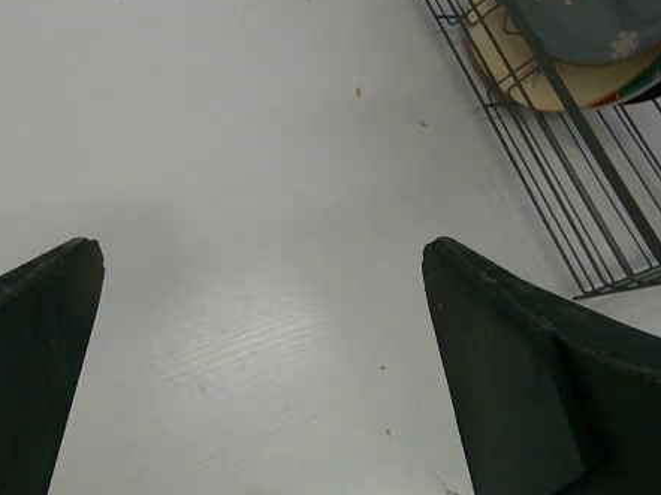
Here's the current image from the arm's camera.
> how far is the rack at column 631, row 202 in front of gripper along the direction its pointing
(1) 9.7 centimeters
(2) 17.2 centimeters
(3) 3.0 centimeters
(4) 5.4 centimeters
(2) 17.2 centimeters
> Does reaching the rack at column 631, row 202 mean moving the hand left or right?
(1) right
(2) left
(1) right
